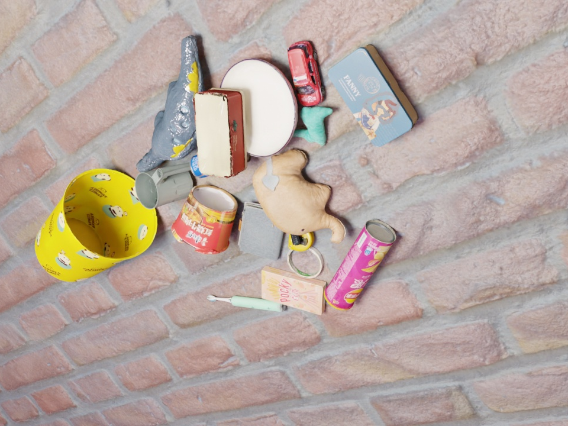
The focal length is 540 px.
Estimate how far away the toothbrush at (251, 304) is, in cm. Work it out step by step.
Edges: (206, 297), (287, 307)
Actual size across the line of sight ≈ 20.3 cm
Size in the image = √((287 - 206)² + (307 - 297)²) = 82 px
Distance = focal length · actual size / size in the image = 540 · 20.3 / 82 = 133.7 cm
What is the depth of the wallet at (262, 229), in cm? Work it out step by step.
Edges: (259, 204), (259, 257)
Actual size across the line of sight ≈ 12.0 cm
Size in the image = 257 - 204 = 53 px
Distance = focal length · actual size / size in the image = 540 · 12.0 / 53 = 122.3 cm
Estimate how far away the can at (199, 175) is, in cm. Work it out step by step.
Edges: (190, 161), (249, 161)
Actual size across the line of sight ≈ 12.8 cm
Size in the image = 249 - 190 = 59 px
Distance = focal length · actual size / size in the image = 540 · 12.8 / 59 = 117.2 cm
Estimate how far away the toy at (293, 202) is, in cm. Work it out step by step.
Edges: (274, 155), (337, 243)
Actual size across the line of sight ≈ 22.3 cm
Size in the image = √((337 - 274)² + (243 - 155)²) = 108 px
Distance = focal length · actual size / size in the image = 540 · 22.3 / 108 = 111.5 cm
